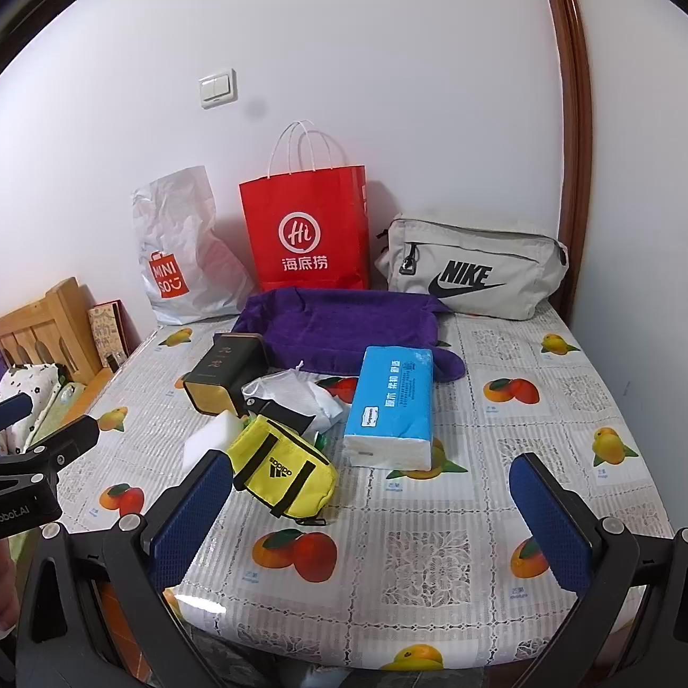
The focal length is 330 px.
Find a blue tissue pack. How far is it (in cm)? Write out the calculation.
Position in the image: (389, 421)
Edge pixels: (351, 407), (431, 409)
Span in the image = √((431 − 351)² + (409 − 407)²) = 80 px
Actual span ≈ 8.5 cm
Depth = focal length × actual span / span in the image = 330 × 8.5 / 80 = 35.1 cm
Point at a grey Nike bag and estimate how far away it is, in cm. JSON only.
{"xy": [483, 268], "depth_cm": 55.7}
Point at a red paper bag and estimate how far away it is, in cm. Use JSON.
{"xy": [307, 220], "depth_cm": 56.8}
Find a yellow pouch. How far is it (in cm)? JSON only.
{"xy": [278, 467], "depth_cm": 30.3}
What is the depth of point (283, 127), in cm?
56.0
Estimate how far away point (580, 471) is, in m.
0.31
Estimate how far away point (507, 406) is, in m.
0.41
